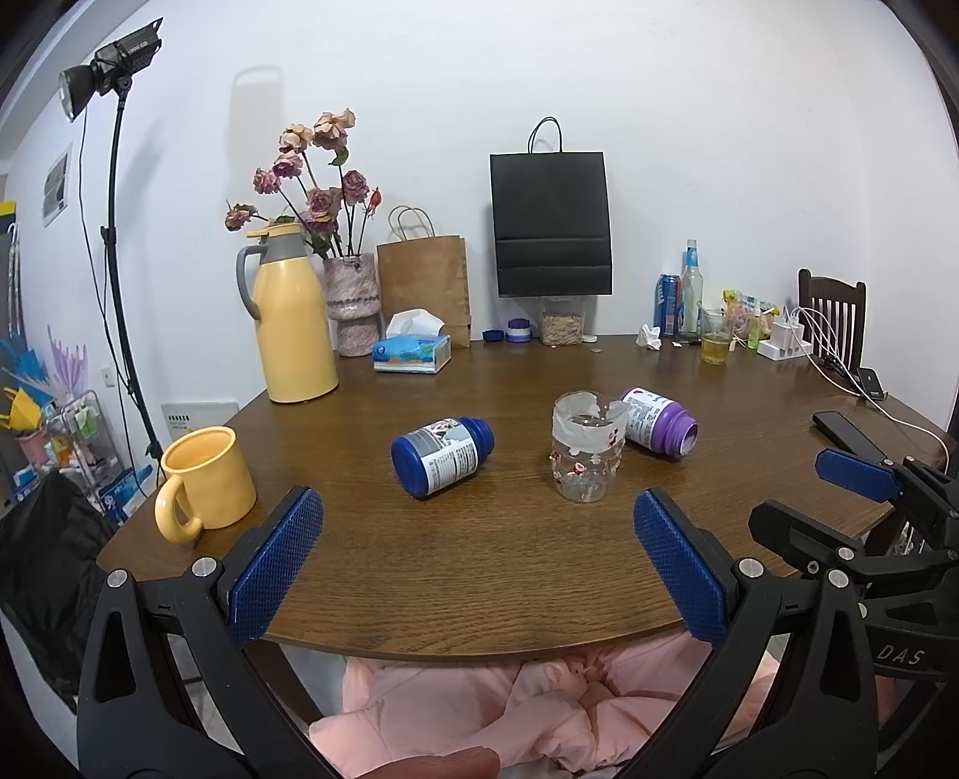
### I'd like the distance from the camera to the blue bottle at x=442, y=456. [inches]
about 13.2 in

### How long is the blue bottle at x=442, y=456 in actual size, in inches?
about 4.2 in

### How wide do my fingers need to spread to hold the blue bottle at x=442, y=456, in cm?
about 6.3 cm

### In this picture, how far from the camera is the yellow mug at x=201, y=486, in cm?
about 27.1 cm

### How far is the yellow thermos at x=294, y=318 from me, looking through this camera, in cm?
about 55.2 cm

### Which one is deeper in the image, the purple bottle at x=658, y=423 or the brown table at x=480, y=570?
the purple bottle

